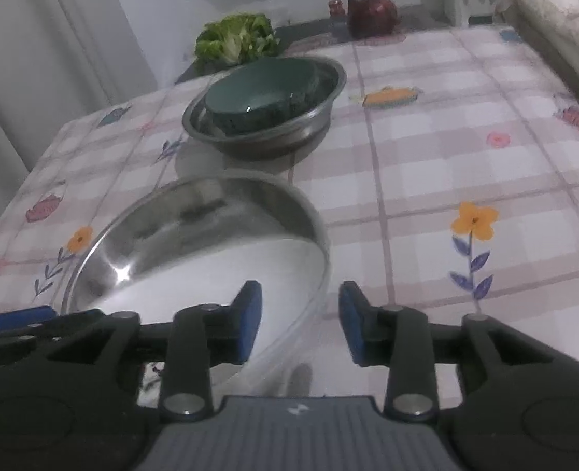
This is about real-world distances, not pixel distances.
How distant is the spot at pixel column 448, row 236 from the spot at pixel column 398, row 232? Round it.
0.04 m
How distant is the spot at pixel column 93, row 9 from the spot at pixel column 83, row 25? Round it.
0.09 m
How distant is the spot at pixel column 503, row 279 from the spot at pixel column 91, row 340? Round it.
0.22 m
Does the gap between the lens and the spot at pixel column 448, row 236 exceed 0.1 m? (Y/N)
Y
